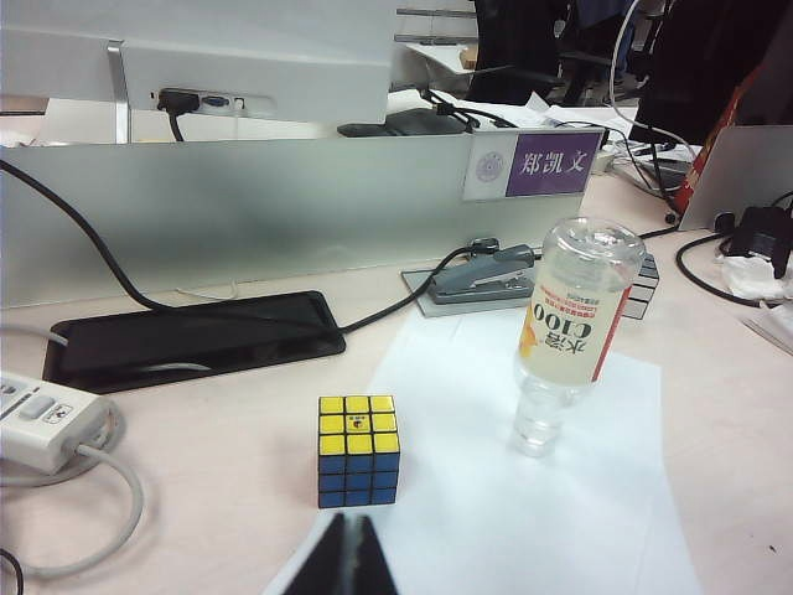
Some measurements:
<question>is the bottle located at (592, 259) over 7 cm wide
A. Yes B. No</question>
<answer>B. No</answer>
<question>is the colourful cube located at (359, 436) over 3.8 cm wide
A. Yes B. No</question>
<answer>A. Yes</answer>
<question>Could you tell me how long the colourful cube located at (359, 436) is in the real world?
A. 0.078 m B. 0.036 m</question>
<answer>A. 0.078 m</answer>
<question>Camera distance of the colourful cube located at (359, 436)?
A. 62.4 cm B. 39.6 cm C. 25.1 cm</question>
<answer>B. 39.6 cm</answer>
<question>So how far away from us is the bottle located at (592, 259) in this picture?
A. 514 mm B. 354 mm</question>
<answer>B. 354 mm</answer>
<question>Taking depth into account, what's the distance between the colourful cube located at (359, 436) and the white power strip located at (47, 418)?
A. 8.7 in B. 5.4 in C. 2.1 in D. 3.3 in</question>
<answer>A. 8.7 in</answer>
